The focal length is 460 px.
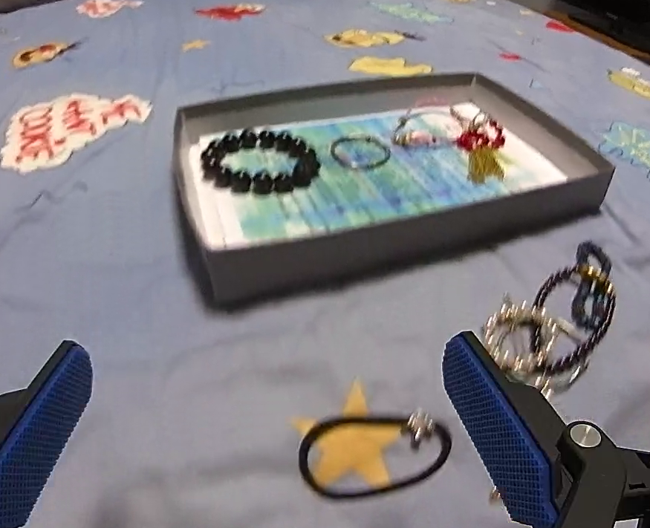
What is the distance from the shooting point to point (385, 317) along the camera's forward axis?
0.23 m

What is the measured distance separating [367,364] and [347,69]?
392 mm

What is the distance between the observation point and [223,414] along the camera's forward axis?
0.18m

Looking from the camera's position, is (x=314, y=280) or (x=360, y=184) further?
(x=360, y=184)

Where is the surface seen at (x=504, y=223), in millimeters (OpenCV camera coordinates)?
(112, -23, 269)

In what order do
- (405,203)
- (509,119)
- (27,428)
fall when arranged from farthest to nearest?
(509,119) > (405,203) > (27,428)

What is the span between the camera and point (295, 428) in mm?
182

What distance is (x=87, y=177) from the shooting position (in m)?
0.31

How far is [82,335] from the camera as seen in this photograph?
0.21 metres

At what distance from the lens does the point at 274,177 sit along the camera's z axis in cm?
32.4

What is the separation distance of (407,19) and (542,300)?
0.66 metres

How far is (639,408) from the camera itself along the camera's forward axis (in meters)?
0.19

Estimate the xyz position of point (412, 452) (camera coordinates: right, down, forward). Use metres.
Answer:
(0.039, 0.080, 0.181)

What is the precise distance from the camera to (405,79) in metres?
0.40

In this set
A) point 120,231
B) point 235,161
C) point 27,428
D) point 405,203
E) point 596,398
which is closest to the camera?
point 27,428

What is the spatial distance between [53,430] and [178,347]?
0.13 m

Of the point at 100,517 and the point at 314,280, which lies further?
the point at 314,280

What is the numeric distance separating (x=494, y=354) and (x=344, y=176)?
0.572 feet

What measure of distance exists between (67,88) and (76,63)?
0.10 metres

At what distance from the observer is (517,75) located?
53.1cm

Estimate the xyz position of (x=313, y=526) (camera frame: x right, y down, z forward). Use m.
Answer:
(-0.001, 0.101, 0.155)

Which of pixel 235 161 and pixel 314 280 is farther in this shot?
pixel 235 161

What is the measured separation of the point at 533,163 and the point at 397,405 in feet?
0.85
